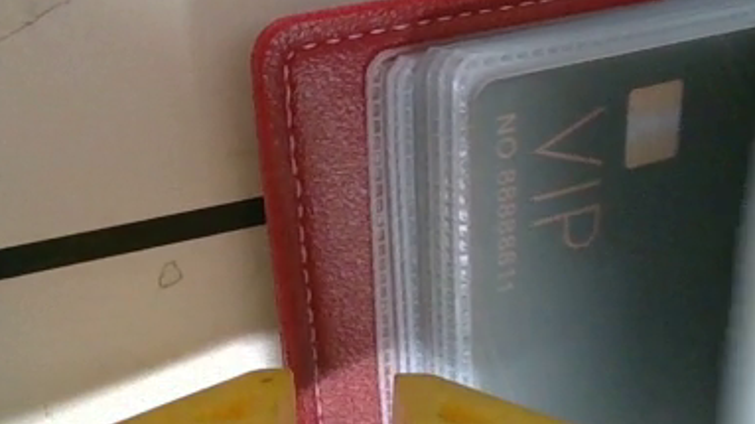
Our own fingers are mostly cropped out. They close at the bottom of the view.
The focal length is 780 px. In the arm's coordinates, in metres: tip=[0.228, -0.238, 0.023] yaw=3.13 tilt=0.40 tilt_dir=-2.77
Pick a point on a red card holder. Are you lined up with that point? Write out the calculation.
Red card holder: pixel (314, 160)
Spot straight below the gripper: (314, 359)
Offset right in the image ≈ 0.000 m
Offset up in the image ≈ 0.029 m
Image right, in the arm's axes = (cos(yaw), sin(yaw)) = (cos(3.13), sin(3.13)) = (-1.000, 0.012)
Image up, in the arm's axes = (-sin(yaw), cos(yaw)) = (-0.012, -1.000)
Move = offset right × image right + offset up × image up = 0.000 × (-1.000, 0.012) + 0.029 × (-0.012, -1.000) = (0.000, -0.029) m
Goal = tip + move = (0.228, -0.238) + (0.000, -0.029) = (0.228, -0.267) m
Distance to move = √(0.000² + (-0.029)²) = 0.029 m
Lined up (within 0.02 m)? 0.029 ≥ 0.02, so no
